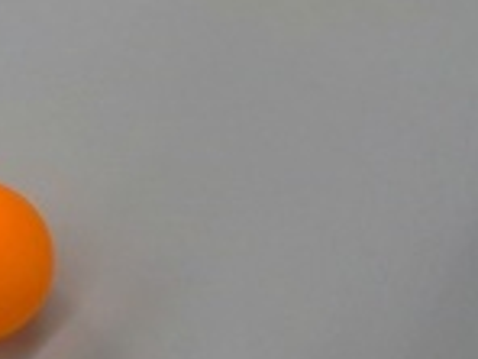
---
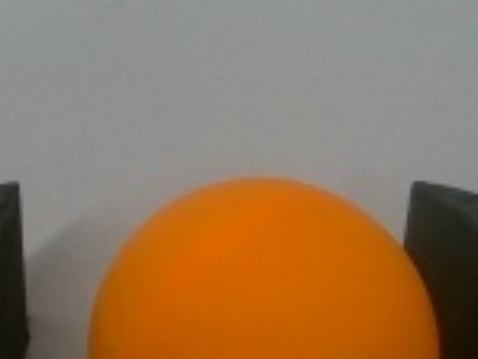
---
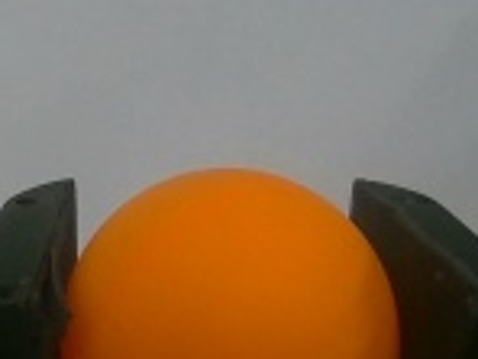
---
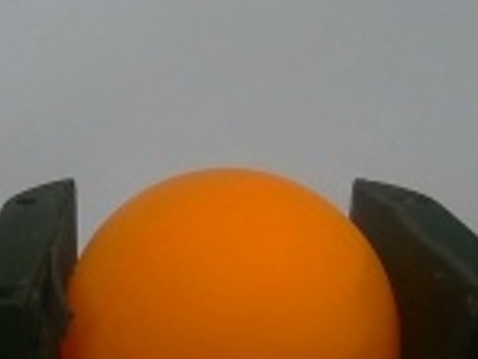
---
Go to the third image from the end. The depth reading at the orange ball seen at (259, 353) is 0.071 m.
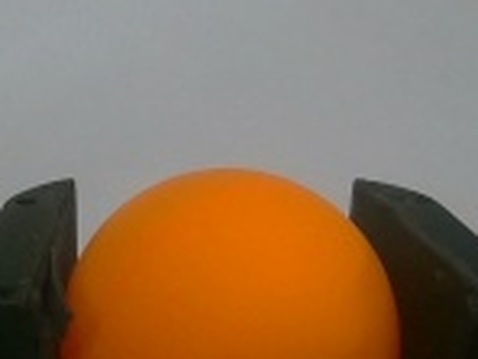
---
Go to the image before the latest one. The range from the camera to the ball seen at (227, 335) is 0.079 m.
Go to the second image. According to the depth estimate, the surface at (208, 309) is 0.073 m from the camera.
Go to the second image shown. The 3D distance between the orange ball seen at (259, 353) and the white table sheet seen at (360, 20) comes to 0.088 m.
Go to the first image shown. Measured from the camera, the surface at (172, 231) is 0.213 m away.
